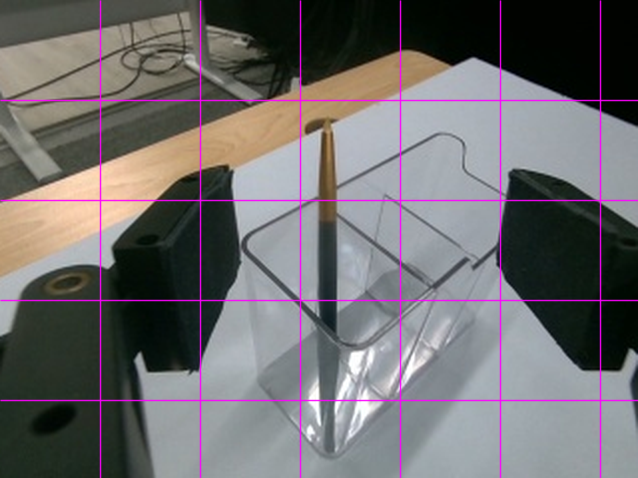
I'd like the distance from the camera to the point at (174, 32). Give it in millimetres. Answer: The image puts the point at (174, 32) at a depth of 2052 millimeters.
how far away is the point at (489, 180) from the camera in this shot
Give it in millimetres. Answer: The estimated depth of the point at (489, 180) from the camera is 365 millimeters.
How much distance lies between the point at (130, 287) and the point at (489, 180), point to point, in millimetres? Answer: As the crow flies, the point at (130, 287) to the point at (489, 180) is 344 millimeters.
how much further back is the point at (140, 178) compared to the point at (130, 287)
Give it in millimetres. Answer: The point at (140, 178) is farther from the camera than the point at (130, 287) by 295 millimeters.
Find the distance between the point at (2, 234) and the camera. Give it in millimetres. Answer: The point at (2, 234) sits 320 millimeters from the camera.
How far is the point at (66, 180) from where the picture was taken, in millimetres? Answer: The camera sees the point at (66, 180) at a depth of 365 millimeters.
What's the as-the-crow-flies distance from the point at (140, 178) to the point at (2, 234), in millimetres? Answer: Straight-line distance, the point at (140, 178) to the point at (2, 234): 103 millimeters.
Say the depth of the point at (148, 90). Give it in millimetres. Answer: In this image, the depth of the point at (148, 90) is roughly 1689 millimeters.
